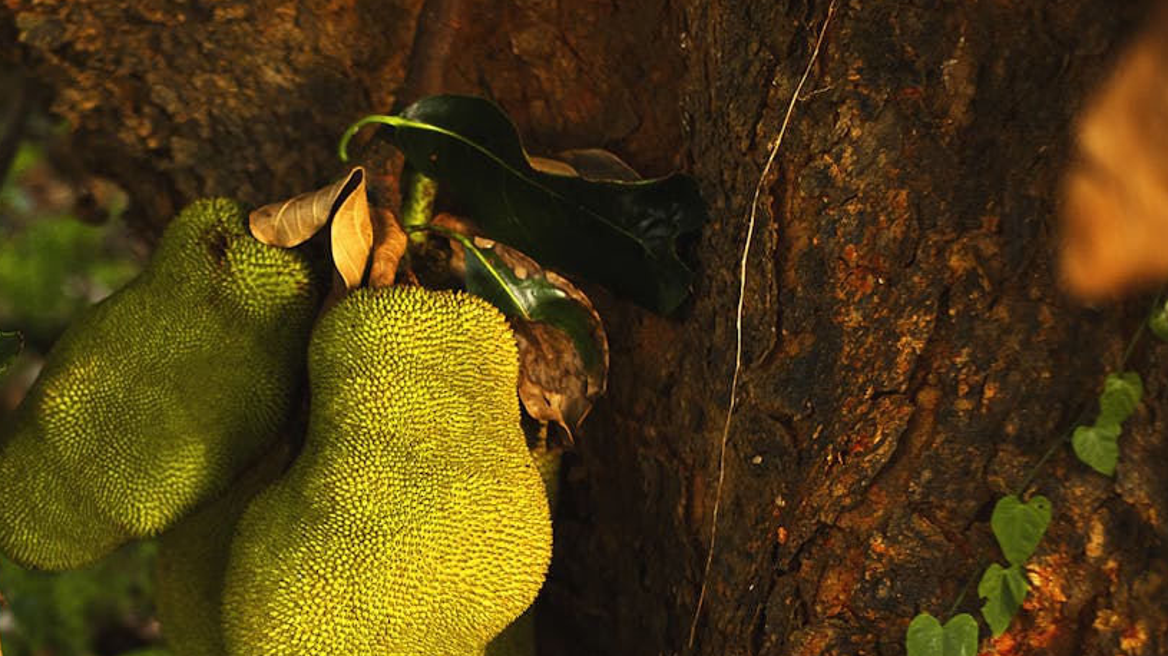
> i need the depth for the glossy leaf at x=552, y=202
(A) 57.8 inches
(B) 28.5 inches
A
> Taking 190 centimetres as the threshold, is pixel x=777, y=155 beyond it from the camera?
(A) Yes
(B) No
B
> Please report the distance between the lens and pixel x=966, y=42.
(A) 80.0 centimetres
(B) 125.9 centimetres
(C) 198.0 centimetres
B
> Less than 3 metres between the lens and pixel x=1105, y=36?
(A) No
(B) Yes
B
